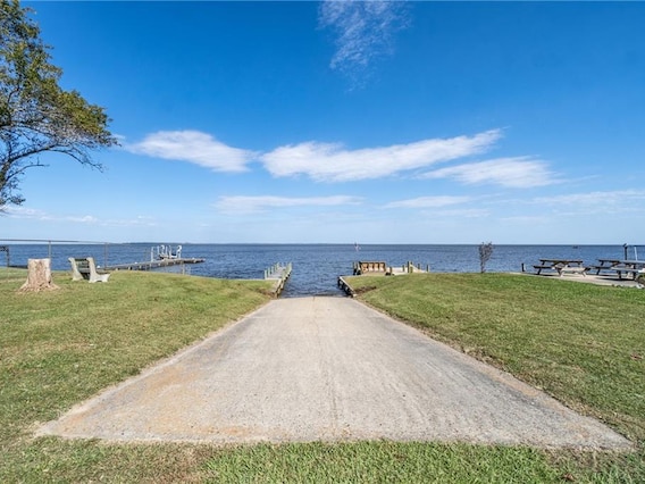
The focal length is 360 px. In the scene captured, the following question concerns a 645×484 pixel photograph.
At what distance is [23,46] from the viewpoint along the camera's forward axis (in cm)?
1311

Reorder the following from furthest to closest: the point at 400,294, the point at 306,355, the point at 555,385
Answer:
the point at 400,294, the point at 306,355, the point at 555,385

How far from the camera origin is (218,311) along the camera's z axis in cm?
1112

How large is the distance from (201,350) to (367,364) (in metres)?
3.30

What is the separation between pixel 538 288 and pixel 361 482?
13204 mm

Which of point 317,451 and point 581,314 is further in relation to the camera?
point 581,314

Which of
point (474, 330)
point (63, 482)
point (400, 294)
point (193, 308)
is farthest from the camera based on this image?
point (400, 294)

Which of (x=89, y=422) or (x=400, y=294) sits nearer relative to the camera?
(x=89, y=422)

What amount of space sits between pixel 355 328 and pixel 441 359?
3.14m

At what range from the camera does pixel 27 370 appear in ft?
17.0

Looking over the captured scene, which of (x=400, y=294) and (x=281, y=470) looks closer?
(x=281, y=470)

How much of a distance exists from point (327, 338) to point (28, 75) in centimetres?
1466

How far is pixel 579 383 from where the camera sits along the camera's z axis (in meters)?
4.99

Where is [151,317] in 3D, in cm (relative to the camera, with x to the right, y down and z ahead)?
(-426, 189, 885)

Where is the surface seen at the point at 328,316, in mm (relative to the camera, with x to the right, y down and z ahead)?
(194, 2388, 11456)

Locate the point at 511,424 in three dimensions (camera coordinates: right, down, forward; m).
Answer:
(2.08, 2.01, 3.96)

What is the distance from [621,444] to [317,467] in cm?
298

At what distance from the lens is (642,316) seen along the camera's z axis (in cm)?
871

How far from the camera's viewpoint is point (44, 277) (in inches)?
408

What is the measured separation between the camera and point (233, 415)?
412 centimetres

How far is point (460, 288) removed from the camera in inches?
587

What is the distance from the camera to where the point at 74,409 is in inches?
166

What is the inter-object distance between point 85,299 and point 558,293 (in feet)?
48.1
